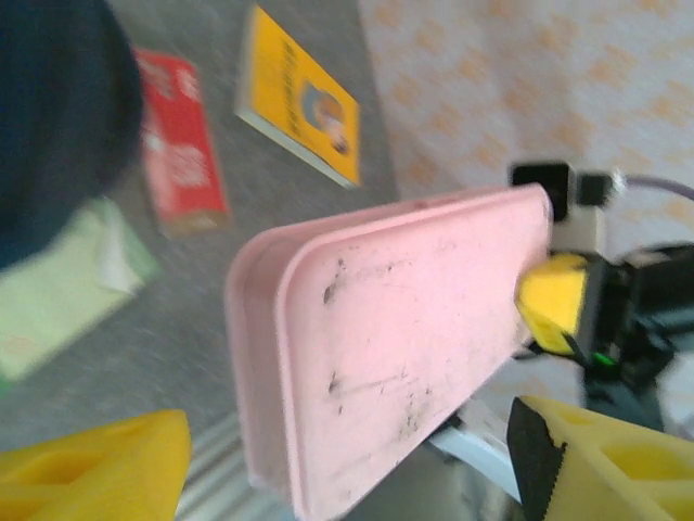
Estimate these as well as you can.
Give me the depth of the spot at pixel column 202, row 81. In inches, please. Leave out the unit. 16.8
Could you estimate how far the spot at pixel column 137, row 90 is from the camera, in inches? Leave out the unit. 11.6
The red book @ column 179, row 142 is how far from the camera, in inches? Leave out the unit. 15.2
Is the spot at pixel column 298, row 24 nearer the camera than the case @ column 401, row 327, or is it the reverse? case @ column 401, row 327
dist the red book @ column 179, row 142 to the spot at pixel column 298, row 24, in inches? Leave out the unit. 11.7
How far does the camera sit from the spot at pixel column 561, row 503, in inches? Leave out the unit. 2.9
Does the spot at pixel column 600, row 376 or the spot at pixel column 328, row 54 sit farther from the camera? spot at pixel column 328, row 54
